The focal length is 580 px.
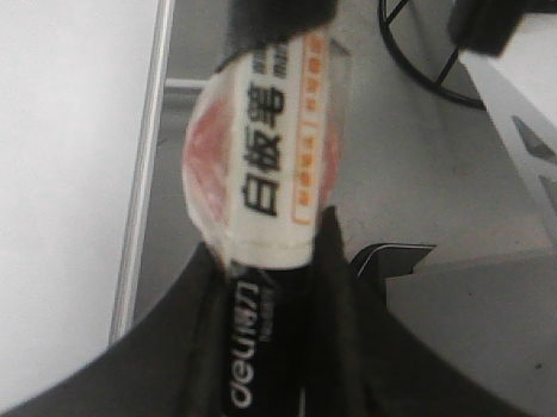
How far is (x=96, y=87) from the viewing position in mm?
407

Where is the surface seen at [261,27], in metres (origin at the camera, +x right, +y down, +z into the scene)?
(-0.003, -0.029, 0.092)

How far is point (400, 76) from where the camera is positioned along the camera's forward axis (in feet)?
4.37

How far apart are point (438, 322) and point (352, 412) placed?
0.70m

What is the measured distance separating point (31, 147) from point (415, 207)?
95.9cm

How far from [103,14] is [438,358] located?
40.4 cm

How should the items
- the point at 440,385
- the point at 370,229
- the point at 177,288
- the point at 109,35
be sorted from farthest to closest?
the point at 370,229 → the point at 109,35 → the point at 177,288 → the point at 440,385

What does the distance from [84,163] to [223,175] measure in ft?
1.03

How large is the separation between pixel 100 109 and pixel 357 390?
0.37m

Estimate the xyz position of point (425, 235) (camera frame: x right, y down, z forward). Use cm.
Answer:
(29.4, 5.3, 119.2)

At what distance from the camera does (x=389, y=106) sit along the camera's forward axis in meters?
1.30

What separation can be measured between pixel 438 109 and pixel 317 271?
4.188 feet

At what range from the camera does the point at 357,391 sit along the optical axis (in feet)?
0.25

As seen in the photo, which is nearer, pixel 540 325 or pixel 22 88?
pixel 22 88

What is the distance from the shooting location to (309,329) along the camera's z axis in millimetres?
103

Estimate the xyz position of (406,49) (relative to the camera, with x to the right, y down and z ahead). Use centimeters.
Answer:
(29.9, -37.2, 134.6)

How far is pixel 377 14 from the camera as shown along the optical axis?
138.9 cm

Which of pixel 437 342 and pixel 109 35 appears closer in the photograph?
pixel 109 35

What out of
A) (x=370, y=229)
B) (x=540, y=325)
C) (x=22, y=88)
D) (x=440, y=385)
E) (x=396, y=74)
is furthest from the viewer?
(x=396, y=74)

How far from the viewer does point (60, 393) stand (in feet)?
0.23

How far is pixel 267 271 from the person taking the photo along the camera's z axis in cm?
9.8

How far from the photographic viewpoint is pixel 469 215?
121.6 cm

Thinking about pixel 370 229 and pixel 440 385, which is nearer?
pixel 440 385
